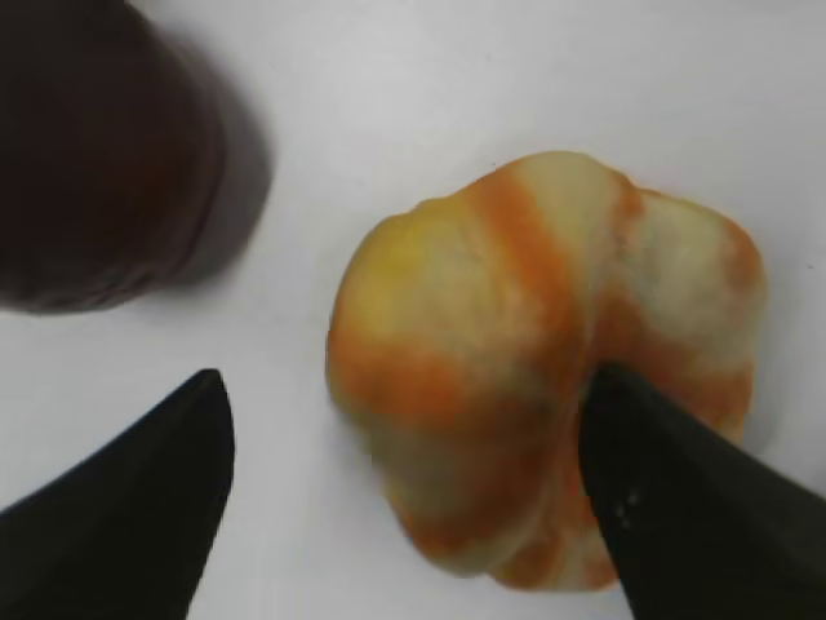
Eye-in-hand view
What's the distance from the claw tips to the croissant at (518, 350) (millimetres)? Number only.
32
